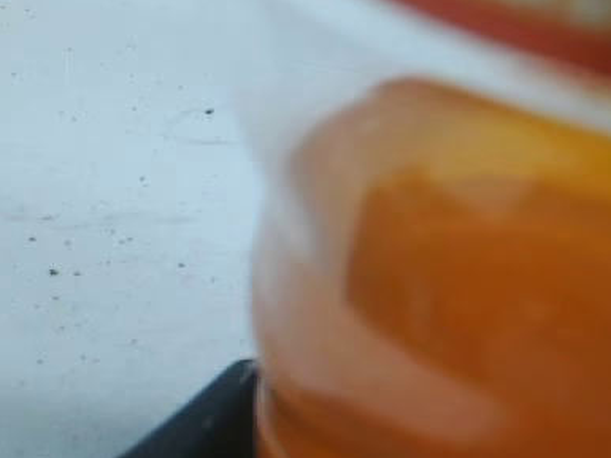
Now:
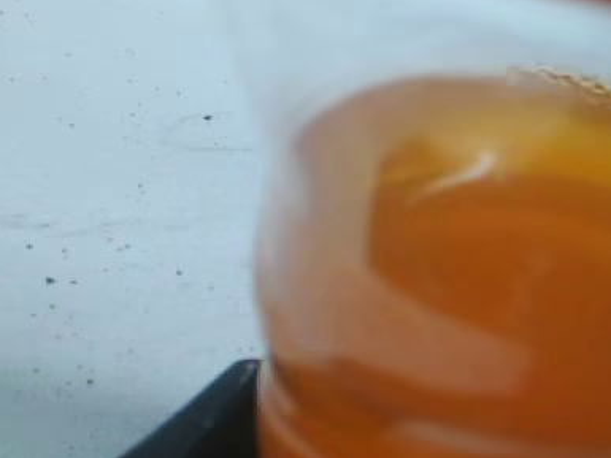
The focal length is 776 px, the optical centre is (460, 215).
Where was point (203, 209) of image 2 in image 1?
[205, 203]
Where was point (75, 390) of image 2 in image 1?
[78, 381]
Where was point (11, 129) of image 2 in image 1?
[13, 122]
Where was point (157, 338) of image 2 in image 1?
[160, 329]
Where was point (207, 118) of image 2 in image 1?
[208, 112]
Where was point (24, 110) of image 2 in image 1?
[26, 103]
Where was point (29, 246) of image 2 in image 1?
[32, 238]
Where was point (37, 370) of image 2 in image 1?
[40, 360]
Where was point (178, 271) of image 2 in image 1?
[180, 263]
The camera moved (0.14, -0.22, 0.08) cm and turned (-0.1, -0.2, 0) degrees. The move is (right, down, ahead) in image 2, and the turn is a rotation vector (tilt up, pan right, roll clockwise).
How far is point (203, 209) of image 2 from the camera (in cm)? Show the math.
Same point in image 1: (205, 203)
Lens distortion: small
With the camera's turn undone = (205, 203) rotated by (0.1, 0.2, 0) degrees = (208, 202)
Parallax in y = 202 - 209 = -7 px, too small to triangulate
Estimated depth ≈ 23.0 cm
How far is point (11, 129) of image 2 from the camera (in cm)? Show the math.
Same point in image 1: (13, 122)
Lens distortion: small
With the camera's turn undone = (13, 122) rotated by (0.1, 0.2, 0) degrees = (17, 121)
Parallax in y = 121 - 129 = -8 px, too small to triangulate
Estimated depth ≈ 23.9 cm
